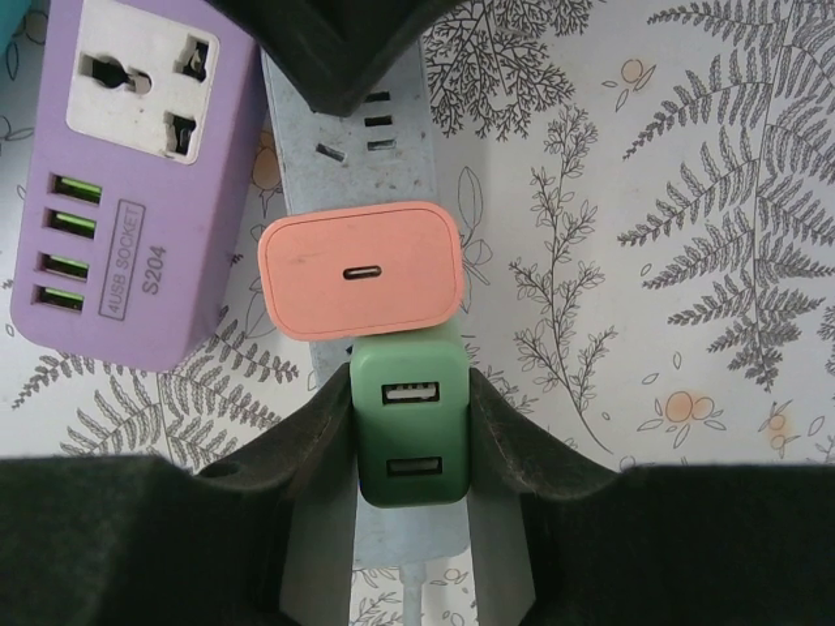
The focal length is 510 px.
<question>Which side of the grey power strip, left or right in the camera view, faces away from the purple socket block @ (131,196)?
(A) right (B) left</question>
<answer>(A) right</answer>
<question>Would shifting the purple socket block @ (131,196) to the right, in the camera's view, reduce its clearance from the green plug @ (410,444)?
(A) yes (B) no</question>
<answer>(A) yes</answer>
